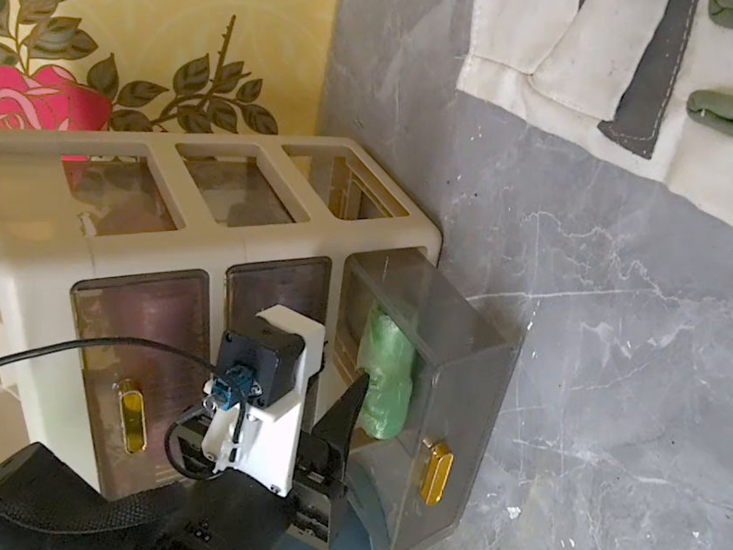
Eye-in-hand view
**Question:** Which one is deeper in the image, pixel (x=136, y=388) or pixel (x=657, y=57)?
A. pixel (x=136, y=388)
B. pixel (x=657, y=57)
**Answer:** A.

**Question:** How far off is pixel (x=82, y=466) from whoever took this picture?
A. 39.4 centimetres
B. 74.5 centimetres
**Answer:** A.

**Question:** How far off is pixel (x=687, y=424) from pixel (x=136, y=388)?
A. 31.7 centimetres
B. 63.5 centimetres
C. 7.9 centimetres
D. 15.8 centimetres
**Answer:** A.

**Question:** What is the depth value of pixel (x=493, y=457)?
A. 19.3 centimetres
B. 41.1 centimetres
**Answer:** B.

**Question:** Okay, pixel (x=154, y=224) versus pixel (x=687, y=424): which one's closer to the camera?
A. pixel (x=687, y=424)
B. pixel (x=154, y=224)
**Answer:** A.

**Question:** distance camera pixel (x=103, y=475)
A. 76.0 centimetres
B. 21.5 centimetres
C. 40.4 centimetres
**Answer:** C.

